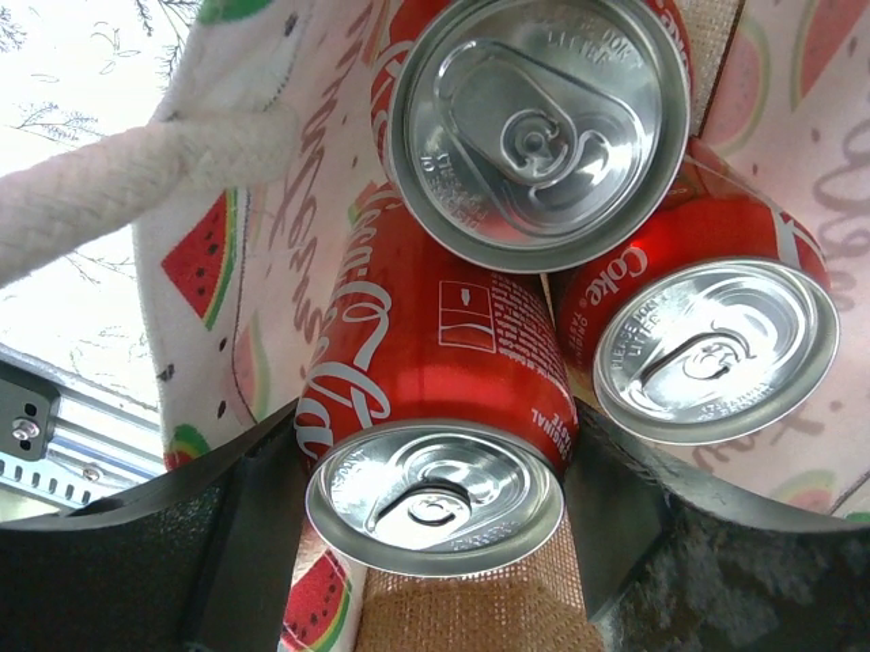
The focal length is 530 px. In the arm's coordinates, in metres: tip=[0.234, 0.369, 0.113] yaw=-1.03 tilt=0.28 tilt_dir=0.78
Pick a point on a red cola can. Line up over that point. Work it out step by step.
Red cola can: pixel (437, 393)
Going straight down, the gripper lands at: (437, 398)
Offset right in the picture ≈ 0.004 m
Offset up in the picture ≈ 0.034 m
Picture right, in the arm's axes = (cos(yaw), sin(yaw)) = (cos(-1.03), sin(-1.03)) = (0.515, -0.857)
Picture up, in the arm's axes = (-sin(yaw), cos(yaw)) = (0.857, 0.515)
Move = offset right × picture right + offset up × picture up = 0.004 × (0.515, -0.857) + 0.034 × (0.857, 0.515) = (0.031, 0.014) m
Goal = tip + move = (0.234, 0.369) + (0.031, 0.014) = (0.265, 0.383) m
Length of the move = √(0.031² + 0.014²) = 0.034 m
Already lined up (within 0.02 m)? 0.034 ≥ 0.02, so no
